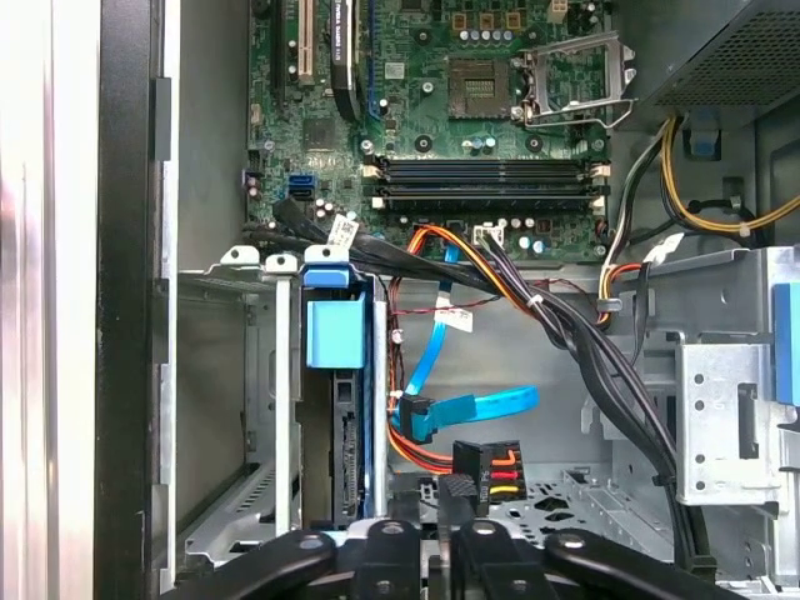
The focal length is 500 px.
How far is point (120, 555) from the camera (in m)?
0.175
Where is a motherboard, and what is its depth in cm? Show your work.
Location: (388, 103)
Opposite edges: (249, 120), (607, 132)
Size in pixels = sqrt((607 - 249)**2 + (132 - 120)**2) = 358 px
Real size ~ 24.2 cm
Distance = focal length * real size / size in pixels = 500 * 24.2 / 358 = 33.8 cm
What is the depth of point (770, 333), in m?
0.188
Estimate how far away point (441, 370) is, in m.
0.350
